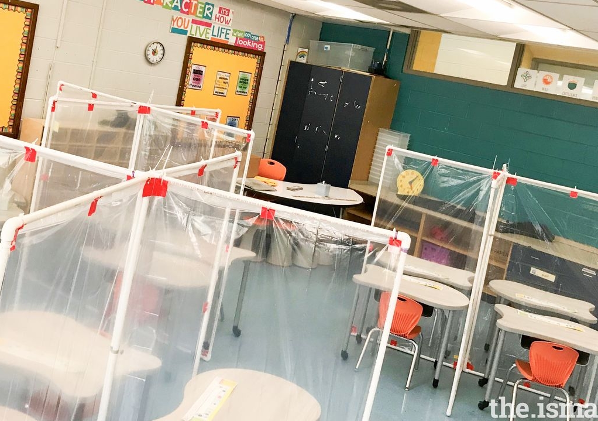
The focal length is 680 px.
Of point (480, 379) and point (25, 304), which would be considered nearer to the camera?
point (25, 304)

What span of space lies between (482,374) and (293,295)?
2967 mm

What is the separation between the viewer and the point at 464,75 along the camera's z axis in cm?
780

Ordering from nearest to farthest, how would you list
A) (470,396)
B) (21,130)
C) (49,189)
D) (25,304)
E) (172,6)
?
(25,304), (49,189), (470,396), (21,130), (172,6)

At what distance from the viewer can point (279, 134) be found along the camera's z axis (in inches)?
343

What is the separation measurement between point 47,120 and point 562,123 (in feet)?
16.6

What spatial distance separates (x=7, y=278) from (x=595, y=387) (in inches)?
183

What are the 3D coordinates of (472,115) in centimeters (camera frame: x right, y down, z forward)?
(193, -106, 768)

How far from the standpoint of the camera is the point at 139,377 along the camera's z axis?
2.70 meters

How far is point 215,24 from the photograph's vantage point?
7509 mm

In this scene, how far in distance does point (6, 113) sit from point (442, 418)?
4.25 m

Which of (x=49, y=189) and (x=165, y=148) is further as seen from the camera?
(x=165, y=148)

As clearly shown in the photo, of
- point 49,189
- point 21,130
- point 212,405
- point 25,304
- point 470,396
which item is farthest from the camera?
point 21,130

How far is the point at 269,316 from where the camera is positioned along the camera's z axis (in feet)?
8.92

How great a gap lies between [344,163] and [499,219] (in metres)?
3.39

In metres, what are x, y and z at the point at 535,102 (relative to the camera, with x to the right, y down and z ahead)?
(2.47, -1.13, 7.23)

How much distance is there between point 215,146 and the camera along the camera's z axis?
534cm

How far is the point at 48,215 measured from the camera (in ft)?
6.57

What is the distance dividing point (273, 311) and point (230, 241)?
339mm

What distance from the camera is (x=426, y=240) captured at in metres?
5.23

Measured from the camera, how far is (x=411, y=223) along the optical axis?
5303 millimetres

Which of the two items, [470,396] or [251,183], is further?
[251,183]

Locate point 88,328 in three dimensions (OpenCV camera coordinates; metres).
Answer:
(-0.74, 0.42, 2.39)
